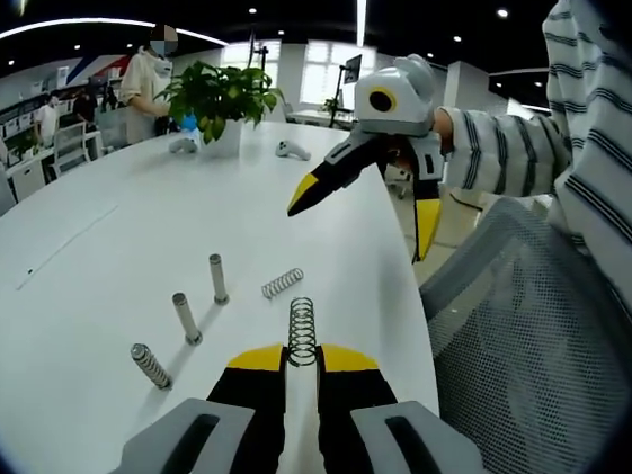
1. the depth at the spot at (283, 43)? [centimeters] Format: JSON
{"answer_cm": 416.7}
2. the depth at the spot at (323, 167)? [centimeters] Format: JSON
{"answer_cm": 25.0}
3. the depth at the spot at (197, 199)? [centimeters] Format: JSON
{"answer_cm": 43.4}
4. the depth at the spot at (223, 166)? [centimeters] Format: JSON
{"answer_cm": 63.1}
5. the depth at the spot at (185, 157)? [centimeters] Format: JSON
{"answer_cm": 70.4}
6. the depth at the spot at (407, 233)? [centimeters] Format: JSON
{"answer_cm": 216.1}
